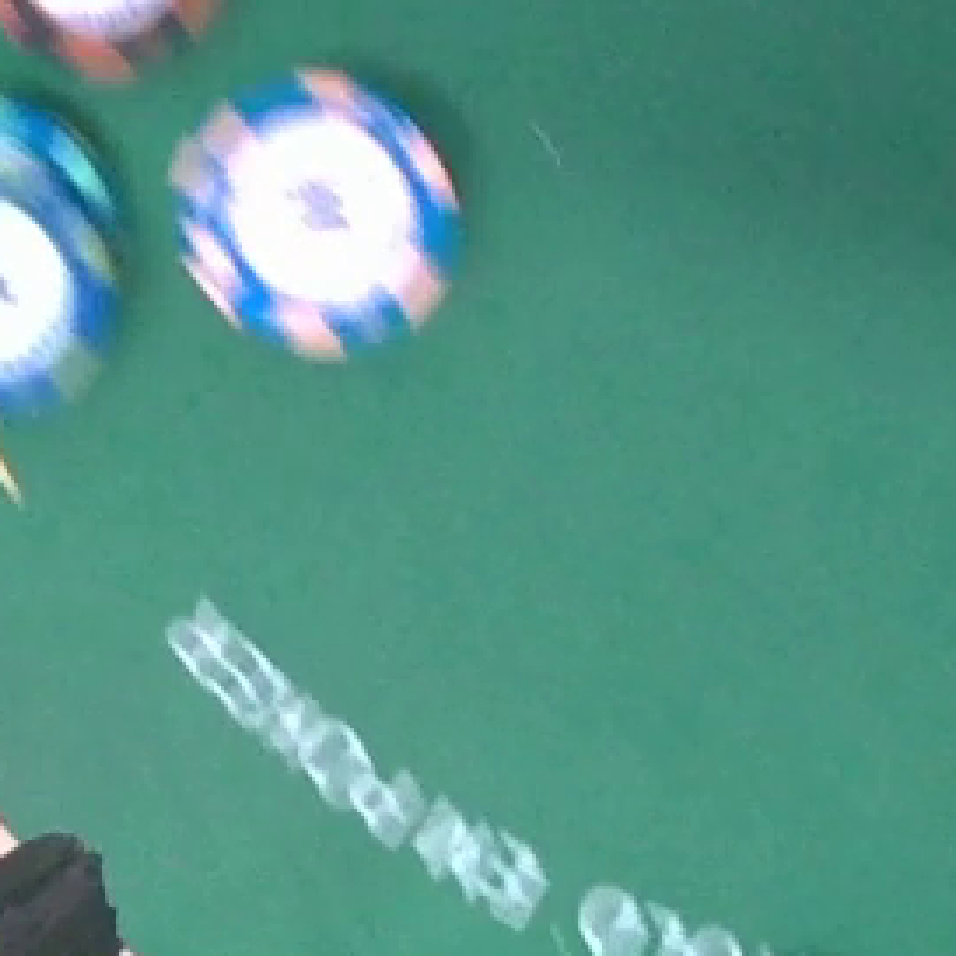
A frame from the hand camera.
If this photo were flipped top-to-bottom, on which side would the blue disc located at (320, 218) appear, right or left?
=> Left
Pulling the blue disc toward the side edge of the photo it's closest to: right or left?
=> Left
